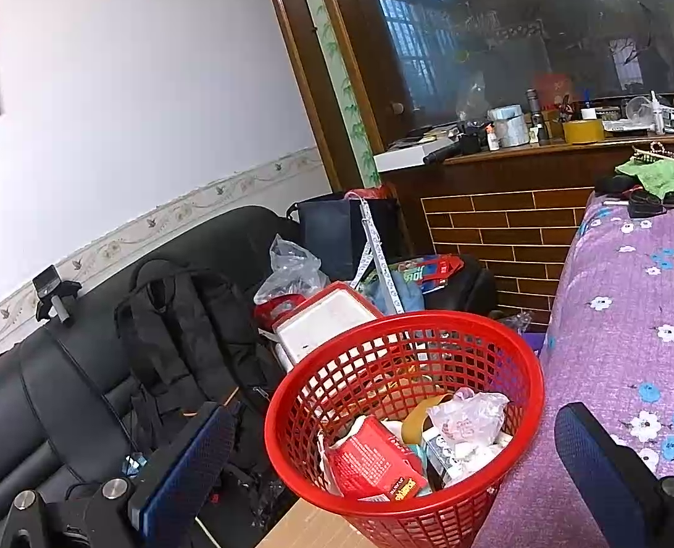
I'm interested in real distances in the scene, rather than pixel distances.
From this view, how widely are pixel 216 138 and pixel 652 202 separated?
4.559 ft

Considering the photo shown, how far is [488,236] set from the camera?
1.052 meters

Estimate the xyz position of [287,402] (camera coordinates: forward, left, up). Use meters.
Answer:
(0.296, 0.042, -0.103)

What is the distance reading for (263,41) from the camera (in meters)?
1.458

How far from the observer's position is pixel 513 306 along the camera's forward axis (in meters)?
1.088

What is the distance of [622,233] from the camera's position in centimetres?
40.6

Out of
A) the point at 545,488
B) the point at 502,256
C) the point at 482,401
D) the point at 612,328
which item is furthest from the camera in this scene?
the point at 502,256

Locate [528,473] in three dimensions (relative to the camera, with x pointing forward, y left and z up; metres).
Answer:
(0.188, -0.114, -0.123)

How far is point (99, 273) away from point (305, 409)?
41.37 inches

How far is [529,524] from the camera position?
15.4 centimetres

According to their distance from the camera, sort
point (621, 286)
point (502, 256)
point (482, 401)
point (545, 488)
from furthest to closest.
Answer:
1. point (502, 256)
2. point (621, 286)
3. point (482, 401)
4. point (545, 488)

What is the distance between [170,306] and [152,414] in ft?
0.828

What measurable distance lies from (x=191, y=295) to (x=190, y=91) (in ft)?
3.120

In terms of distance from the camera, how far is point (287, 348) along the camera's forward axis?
34.08 inches

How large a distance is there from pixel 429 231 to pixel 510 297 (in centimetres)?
34.3

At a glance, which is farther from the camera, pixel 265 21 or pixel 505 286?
pixel 265 21

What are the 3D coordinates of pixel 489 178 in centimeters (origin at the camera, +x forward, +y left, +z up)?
(96.9, -41.4, 27.1)

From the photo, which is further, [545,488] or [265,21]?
[265,21]

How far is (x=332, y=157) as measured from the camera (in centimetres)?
141.0

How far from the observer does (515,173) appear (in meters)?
0.899

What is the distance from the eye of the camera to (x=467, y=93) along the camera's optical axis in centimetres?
108.3

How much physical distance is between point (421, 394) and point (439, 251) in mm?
934

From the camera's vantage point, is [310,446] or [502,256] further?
[502,256]
